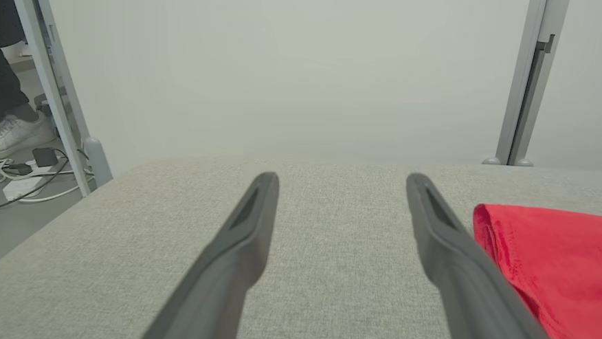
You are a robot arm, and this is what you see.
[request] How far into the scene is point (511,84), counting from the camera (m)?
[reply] 0.624
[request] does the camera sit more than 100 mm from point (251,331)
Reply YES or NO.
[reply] YES.
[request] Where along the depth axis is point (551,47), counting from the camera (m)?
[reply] 0.573
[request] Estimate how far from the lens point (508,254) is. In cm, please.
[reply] 22.3
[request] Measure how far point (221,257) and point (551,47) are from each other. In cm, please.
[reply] 74.9
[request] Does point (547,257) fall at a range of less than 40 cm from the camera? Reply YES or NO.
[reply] YES.
